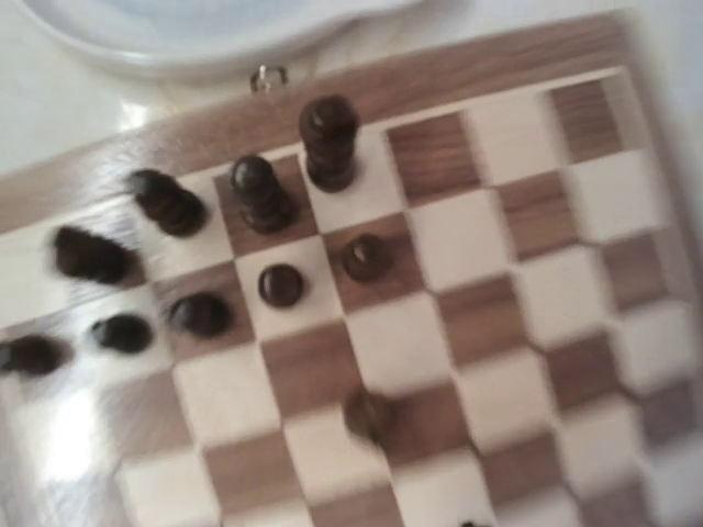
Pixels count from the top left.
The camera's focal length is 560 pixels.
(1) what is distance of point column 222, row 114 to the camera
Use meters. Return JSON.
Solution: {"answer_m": 0.183}
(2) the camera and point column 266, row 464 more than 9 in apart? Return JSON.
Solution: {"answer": false}
